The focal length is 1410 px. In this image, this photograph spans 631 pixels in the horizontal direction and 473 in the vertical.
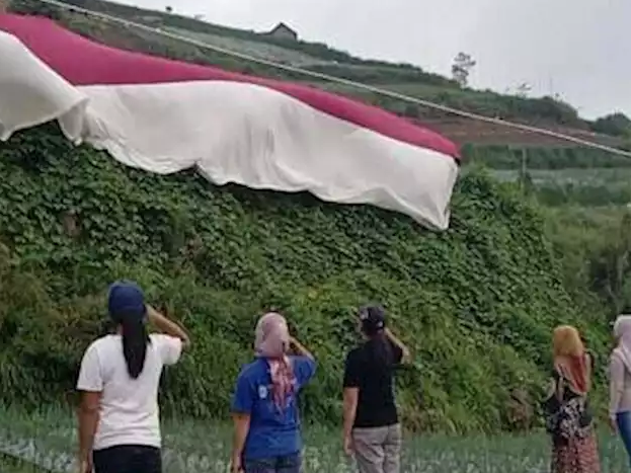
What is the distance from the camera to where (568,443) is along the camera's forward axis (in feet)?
28.3

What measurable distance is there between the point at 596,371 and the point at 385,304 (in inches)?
162

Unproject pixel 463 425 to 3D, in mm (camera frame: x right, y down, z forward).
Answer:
(1798, 2306, 17226)

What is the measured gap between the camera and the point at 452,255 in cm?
1980

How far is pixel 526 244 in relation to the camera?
21686 millimetres

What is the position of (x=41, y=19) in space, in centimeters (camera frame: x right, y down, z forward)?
(-328, -259, 1681)

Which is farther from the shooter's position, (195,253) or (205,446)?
(195,253)

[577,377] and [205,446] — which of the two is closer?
[577,377]

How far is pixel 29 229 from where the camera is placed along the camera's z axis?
1488 cm

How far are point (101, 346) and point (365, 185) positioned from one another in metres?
13.3

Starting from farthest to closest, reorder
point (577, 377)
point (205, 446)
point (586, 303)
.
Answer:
point (586, 303) > point (205, 446) > point (577, 377)

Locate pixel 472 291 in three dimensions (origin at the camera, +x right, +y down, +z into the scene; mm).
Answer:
(2167, 759, 19641)

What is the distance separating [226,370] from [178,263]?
1787 millimetres

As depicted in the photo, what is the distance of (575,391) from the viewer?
866cm

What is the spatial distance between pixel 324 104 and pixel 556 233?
644 centimetres

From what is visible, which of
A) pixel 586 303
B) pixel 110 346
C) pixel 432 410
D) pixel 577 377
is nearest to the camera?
pixel 110 346

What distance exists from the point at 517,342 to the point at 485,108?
80.8ft

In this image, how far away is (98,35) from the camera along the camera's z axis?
31.9 metres

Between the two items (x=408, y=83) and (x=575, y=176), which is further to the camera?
(x=408, y=83)

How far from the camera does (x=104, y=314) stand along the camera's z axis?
14.1 m

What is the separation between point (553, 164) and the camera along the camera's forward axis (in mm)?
39885

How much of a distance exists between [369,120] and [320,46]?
34.4 metres

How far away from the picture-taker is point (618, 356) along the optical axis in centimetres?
973
